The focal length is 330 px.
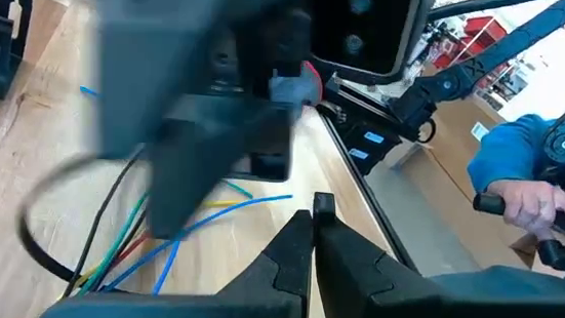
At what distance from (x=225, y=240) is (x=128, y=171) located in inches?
3.06

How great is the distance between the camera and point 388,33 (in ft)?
0.445

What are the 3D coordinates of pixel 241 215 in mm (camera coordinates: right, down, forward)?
(-31, 42, 246)

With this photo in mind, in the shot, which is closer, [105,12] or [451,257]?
[105,12]

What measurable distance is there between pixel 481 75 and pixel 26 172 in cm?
65.1

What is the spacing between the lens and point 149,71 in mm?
80

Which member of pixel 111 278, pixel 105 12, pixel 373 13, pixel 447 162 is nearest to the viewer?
pixel 105 12

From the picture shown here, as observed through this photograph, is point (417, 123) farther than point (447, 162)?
No

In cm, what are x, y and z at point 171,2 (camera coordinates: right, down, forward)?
(-2.9, -4.1, 8.7)

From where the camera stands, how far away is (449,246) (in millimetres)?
2238

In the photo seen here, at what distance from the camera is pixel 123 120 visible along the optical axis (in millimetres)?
75

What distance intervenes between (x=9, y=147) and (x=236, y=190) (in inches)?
5.69

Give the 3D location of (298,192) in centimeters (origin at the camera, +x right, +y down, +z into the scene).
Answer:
(1.5, 3.1, 31.2)

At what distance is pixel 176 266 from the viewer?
0.186 metres

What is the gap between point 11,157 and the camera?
177mm

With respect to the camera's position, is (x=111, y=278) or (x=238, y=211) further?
(x=238, y=211)

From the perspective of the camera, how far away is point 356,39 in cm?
14.0

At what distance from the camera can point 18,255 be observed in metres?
0.146

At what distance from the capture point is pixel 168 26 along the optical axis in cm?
8.3

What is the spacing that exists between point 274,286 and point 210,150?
6.8 centimetres

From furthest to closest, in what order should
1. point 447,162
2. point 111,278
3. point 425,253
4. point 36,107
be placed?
point 447,162 > point 425,253 > point 36,107 > point 111,278

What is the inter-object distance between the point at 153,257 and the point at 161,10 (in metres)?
0.141

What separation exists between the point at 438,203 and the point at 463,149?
449 millimetres
